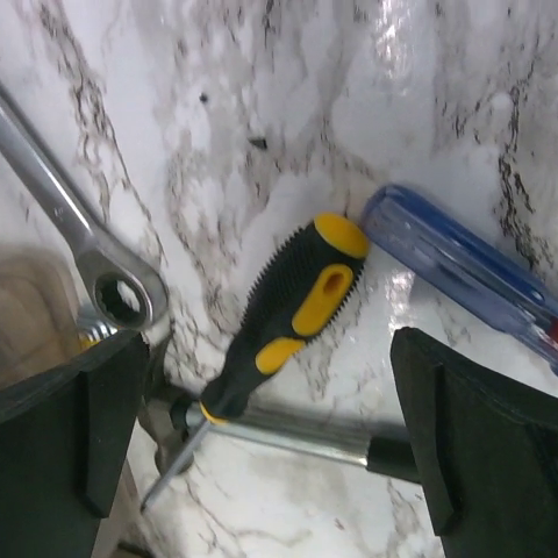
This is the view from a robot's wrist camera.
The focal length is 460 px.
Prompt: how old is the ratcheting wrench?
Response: Can't tell from a photo.

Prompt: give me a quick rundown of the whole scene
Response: Several hand tools are lying on a white marbled surface, including a black and yellow screwdriver, a tool with a translucent blue handle and a metal wrench. A metal rod with a black end lies beneath the screwdriver, and a brownish object sits at the left edge. Two dark gripper fingers come in from the lower left and right.

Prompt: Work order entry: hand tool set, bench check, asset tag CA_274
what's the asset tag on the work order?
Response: CA_274

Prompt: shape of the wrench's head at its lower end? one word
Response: Round

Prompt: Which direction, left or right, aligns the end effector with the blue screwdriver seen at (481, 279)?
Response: right

